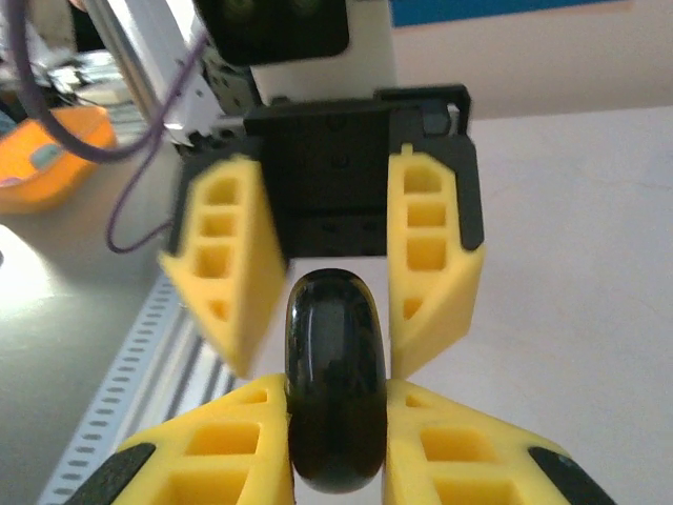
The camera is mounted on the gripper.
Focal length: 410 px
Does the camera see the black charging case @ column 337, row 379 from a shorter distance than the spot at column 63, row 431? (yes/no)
Yes
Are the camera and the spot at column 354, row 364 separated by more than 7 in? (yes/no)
No
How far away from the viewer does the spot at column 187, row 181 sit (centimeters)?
12.9
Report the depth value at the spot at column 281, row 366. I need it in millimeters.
383
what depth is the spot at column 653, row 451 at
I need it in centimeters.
28.9
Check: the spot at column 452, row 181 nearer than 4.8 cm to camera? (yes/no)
No
